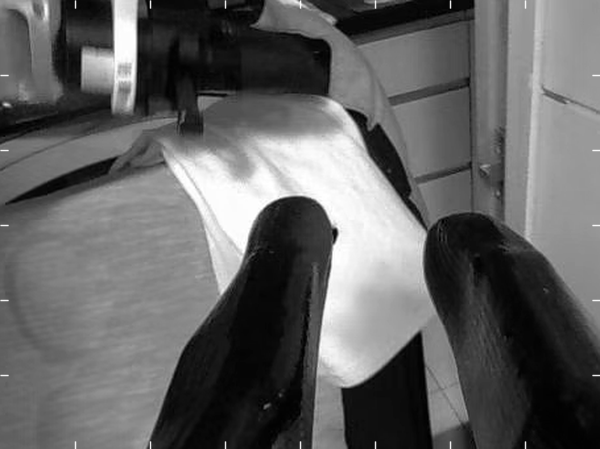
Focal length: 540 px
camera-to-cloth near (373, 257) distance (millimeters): 376
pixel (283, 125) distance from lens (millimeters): 371
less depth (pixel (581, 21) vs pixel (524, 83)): pixel (581, 21)
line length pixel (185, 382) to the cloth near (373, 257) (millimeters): 318
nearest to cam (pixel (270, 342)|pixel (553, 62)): pixel (270, 342)
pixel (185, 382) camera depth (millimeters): 65
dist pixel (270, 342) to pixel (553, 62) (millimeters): 303
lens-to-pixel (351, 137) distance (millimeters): 384
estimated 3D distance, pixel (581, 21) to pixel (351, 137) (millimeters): 169
